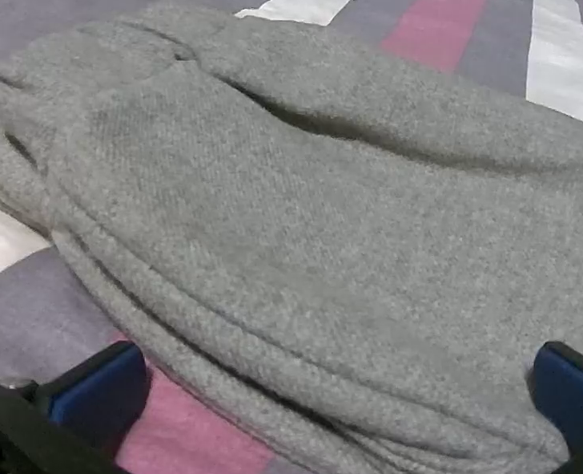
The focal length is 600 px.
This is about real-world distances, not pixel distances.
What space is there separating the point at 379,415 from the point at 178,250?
0.062 metres

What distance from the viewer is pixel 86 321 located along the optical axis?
0.161 metres

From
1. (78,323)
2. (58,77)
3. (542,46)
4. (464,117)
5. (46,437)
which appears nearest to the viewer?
(46,437)

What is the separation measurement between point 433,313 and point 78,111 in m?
0.123

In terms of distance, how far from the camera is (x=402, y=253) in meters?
0.189

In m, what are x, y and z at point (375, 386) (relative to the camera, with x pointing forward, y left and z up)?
(0.132, -0.019, -0.034)

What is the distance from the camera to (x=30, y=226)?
7.48 inches

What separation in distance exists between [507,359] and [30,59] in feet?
0.593

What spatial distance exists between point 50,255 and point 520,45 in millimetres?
390

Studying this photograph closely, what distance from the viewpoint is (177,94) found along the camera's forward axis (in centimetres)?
20.1

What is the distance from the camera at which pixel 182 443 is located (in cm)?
13.3

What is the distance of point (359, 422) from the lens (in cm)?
12.7

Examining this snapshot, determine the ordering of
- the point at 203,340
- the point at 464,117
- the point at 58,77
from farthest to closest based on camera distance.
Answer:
the point at 464,117
the point at 58,77
the point at 203,340

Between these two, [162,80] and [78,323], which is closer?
[78,323]

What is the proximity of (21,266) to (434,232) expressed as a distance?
0.136 meters

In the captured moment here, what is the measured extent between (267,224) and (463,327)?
2.59 inches

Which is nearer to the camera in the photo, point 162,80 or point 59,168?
point 59,168

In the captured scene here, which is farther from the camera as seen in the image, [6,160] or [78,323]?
[6,160]

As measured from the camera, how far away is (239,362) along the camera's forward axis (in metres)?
0.134

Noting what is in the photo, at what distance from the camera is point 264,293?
0.479ft

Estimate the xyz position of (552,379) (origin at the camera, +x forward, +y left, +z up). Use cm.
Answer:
(12.7, -6.0, -3.4)

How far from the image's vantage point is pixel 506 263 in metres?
0.190

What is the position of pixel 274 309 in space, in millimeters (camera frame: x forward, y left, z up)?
(142, 4, -17)
